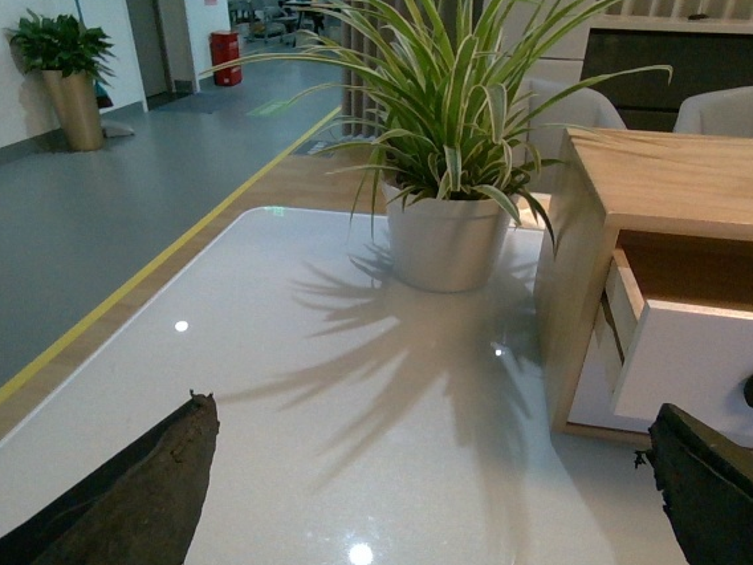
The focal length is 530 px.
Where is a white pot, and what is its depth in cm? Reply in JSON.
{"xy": [444, 242], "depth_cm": 63.2}
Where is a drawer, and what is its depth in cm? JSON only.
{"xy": [697, 312], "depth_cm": 27.7}
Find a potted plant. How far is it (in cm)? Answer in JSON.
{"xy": [442, 80], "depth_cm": 55.5}
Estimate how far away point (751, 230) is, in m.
0.351
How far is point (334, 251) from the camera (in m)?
0.787
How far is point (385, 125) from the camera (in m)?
0.625
